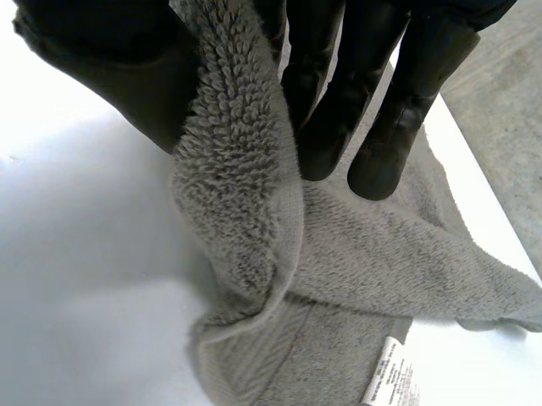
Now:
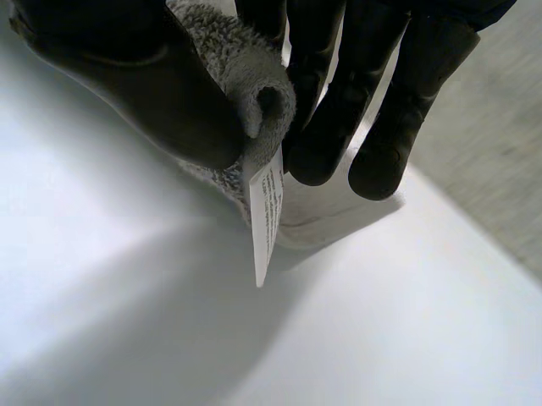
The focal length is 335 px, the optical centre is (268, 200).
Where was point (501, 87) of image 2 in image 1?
out of view
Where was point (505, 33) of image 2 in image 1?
out of view
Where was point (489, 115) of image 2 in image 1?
out of view
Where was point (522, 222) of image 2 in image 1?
out of view
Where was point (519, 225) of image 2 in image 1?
out of view
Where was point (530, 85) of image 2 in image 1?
out of view
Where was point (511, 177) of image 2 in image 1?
out of view
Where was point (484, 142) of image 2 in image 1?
out of view
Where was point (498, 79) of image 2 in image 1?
out of view
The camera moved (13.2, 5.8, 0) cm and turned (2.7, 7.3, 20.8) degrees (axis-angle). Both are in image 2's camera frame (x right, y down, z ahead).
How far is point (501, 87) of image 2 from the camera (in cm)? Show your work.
Match in image 1: out of view, so can't triangulate
Depth: about 45.4 cm
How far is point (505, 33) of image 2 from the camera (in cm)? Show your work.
Match in image 1: out of view, so can't triangulate
Depth: about 43.7 cm
